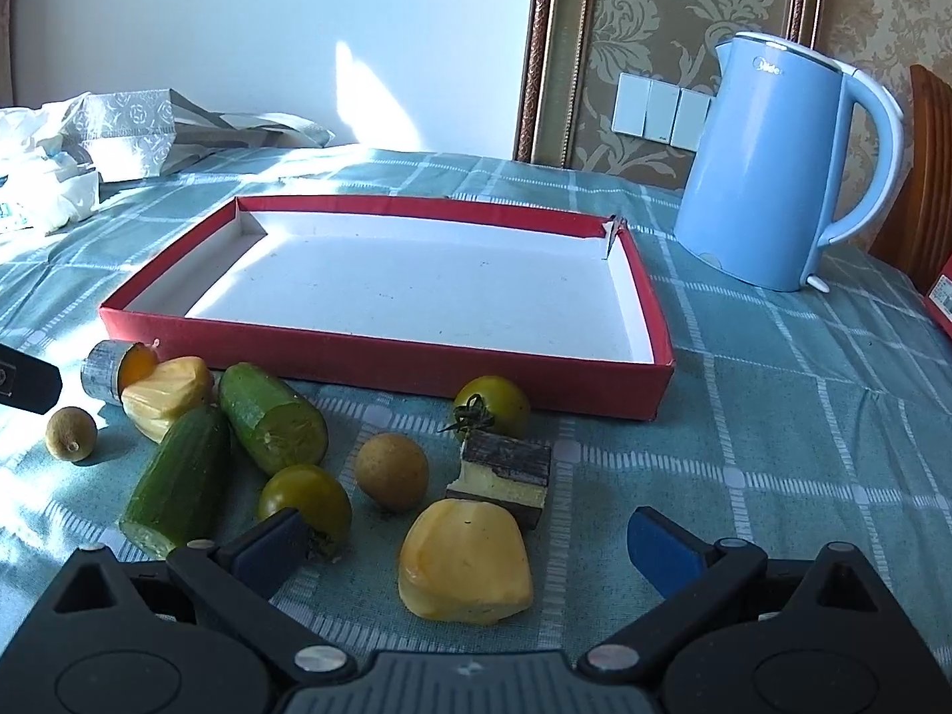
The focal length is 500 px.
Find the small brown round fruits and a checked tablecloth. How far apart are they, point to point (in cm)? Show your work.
Small brown round fruits: at (393, 473), depth ≈ 18.6 cm
Checked tablecloth: at (773, 376), depth ≈ 28.8 cm
Offset in the image plane ≈ 23.5 cm
Depth offset = 28.8 - 18.6 = 10.2 cm
Distance = √(offset in the image plane² + depth offset²) = √(23.5² + 10.2²) = 25.6 cm
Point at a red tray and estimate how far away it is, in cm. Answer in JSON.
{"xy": [380, 366], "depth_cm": 23.1}
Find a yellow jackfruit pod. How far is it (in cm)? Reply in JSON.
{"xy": [466, 566], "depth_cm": 15.3}
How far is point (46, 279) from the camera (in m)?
0.321
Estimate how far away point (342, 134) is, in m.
0.760
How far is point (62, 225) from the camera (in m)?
0.416
